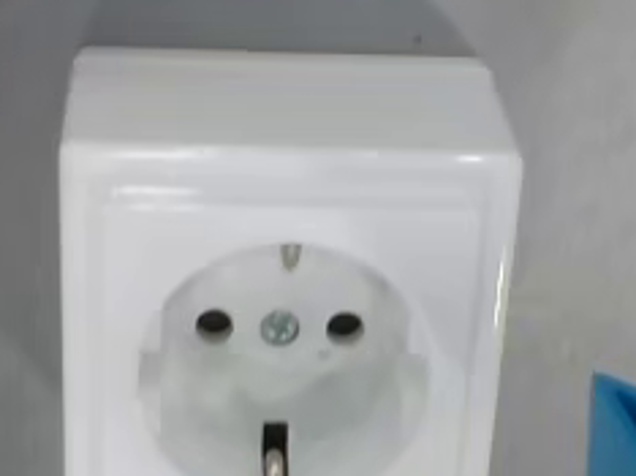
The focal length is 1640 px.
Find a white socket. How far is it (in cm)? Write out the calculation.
Position in the image: (286, 227)
Opposite edges: (65, 297), (502, 308)
Size in the image = √((502 - 65)² + (308 - 297)²) = 437 px
Physical size ≈ 5.9 cm
Distance from the camera = focal length · physical size / size in the image = 1640 · 5.9 / 437 = 22.1 cm
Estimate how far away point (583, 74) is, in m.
0.257
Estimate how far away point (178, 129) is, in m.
0.220
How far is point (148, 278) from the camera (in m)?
0.218
